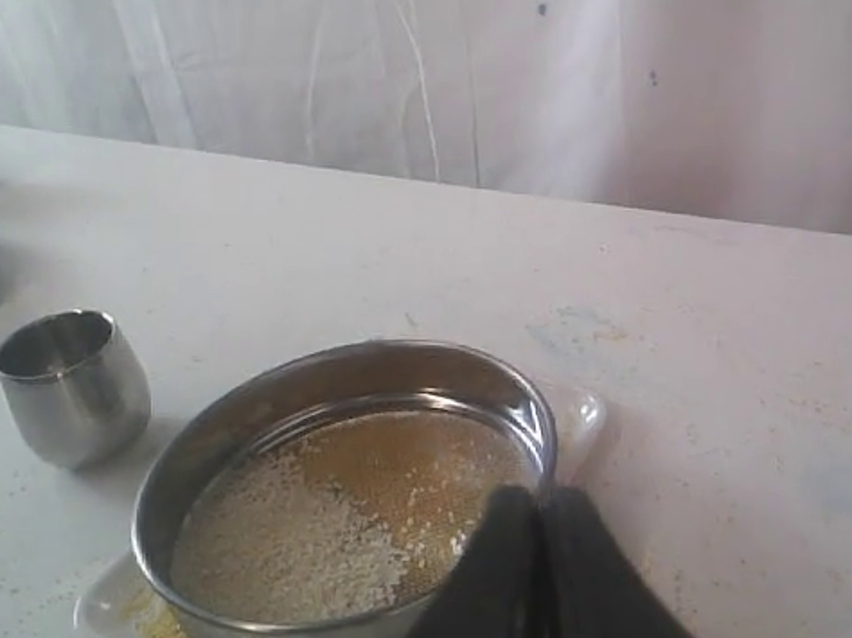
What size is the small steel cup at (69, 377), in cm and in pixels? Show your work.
Real size ≈ 9.0 cm
Edge pixels: (41, 320), (108, 455)
Size in pixels = √((108 - 41)² + (455 - 320)²) = 151 px
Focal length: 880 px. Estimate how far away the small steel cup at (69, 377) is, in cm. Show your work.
Depth = focal length × real size / size in pixels = 880 × 9.0 / 151 = 52.5 cm
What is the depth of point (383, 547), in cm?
45.2
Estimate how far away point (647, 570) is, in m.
0.442
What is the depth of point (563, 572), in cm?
9.2
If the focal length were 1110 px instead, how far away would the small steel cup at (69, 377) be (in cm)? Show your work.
Depth = focal length × real size / size in pixels = 1110 × 9.0 / 151 = 66.2 cm
